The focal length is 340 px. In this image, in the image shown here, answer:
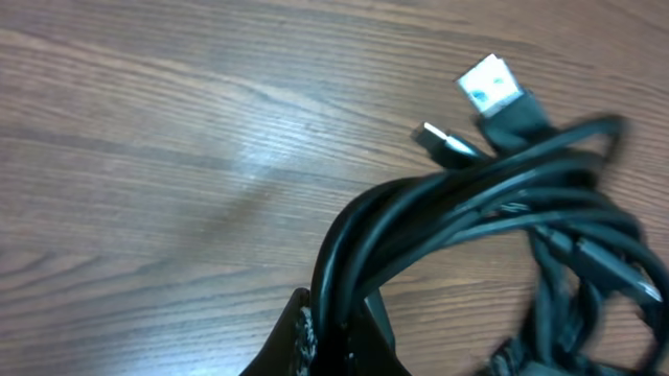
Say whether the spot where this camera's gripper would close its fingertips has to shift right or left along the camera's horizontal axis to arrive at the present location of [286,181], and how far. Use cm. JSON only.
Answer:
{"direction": "left", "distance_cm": 4.4}

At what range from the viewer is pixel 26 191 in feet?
0.822

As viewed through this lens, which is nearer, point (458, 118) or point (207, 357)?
point (207, 357)

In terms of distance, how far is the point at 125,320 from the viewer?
10.76 inches

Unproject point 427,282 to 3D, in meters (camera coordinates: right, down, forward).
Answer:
(0.097, 0.100, 0.362)

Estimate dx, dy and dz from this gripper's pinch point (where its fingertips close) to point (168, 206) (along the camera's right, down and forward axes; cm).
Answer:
(-13.8, -1.9, 18.6)

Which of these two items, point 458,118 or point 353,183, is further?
point 458,118

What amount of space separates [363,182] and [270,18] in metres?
0.173

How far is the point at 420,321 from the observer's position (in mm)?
361

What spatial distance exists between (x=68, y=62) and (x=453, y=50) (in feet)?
1.156

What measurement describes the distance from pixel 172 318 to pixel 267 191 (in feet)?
0.433

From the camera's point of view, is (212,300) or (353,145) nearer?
(212,300)

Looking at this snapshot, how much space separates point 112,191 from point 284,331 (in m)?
0.261

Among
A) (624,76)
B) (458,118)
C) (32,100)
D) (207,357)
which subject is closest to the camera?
(32,100)

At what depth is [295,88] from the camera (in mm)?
312

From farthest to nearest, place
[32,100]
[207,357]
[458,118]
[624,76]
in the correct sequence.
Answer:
[624,76] > [458,118] > [207,357] > [32,100]

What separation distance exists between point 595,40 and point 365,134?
34.9cm

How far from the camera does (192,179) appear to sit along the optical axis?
28.6 cm

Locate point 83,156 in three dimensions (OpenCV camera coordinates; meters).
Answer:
(-0.196, -0.025, 0.261)

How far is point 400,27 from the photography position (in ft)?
1.131

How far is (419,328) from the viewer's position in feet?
1.183

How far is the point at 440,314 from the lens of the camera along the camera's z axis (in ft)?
1.208

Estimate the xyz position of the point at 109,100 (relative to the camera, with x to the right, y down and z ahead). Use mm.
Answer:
(-179, -69, 266)

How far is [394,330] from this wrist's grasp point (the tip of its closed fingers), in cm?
28.6

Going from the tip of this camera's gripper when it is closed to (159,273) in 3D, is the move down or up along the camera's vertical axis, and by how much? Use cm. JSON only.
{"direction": "down", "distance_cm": 3.6}

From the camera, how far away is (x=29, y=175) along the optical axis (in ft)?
0.823

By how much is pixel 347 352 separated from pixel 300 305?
0.023 m
